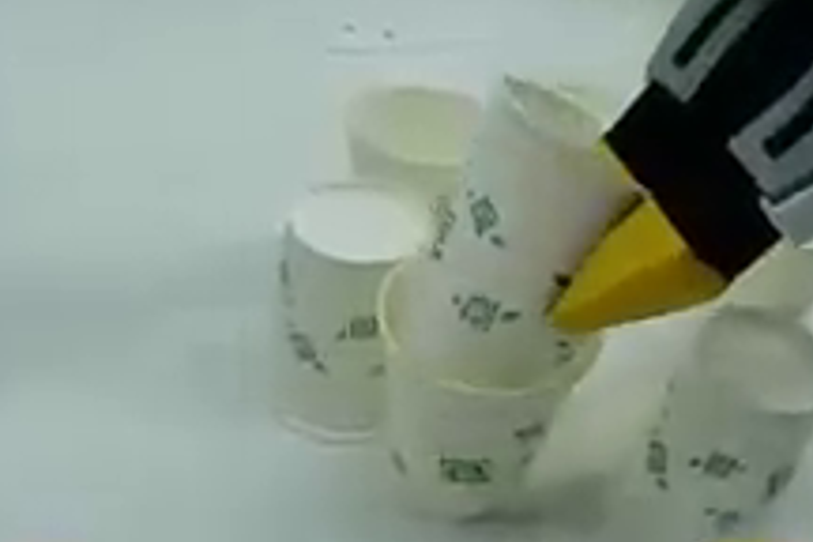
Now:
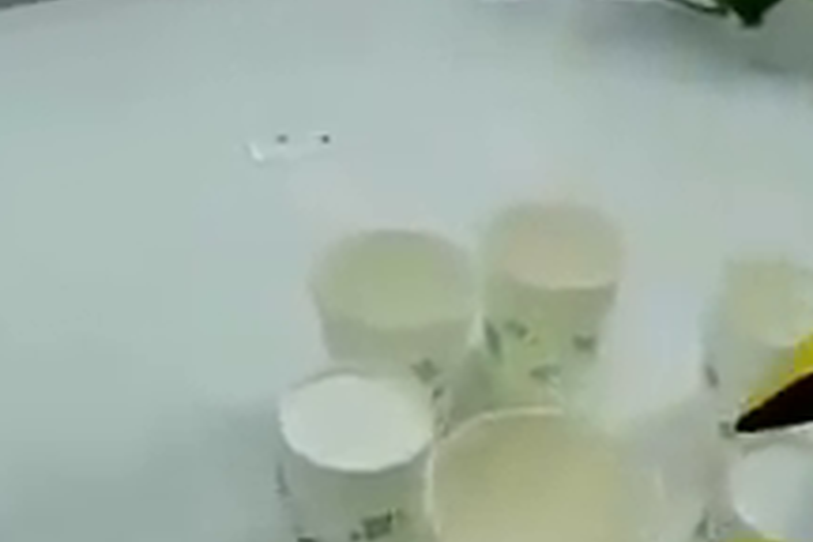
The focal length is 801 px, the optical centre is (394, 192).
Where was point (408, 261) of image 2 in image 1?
[440, 113]
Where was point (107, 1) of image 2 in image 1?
out of view
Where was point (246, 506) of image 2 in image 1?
[253, 323]
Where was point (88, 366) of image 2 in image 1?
[131, 193]
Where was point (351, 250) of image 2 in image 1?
[390, 98]
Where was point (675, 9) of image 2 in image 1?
out of view
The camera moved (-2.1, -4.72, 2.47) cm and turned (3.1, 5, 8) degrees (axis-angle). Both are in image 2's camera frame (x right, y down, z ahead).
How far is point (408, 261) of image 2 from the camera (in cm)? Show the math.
Same point in image 1: (440, 113)
Lens distortion: small
With the camera's turn undone = (440, 113) rotated by (-3.1, -5, -8) degrees = (362, 156)
Disparity in y = 156 − 261 = -105 px
Pixels from centre = 156 − 192 = -36 px
Depth = (focal length × move down − pixels from centre × move ahead) / disparity = (801 × (-4.72) − (-36) × 2.47) / (-105) = (-3780.72 − (-88.92)) / (-105) = -3691.8 / (-105) = 35.2 cm
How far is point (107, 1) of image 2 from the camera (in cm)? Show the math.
Same point in image 1: out of view, so can't triangulate
Estimated depth ≈ 104.6 cm
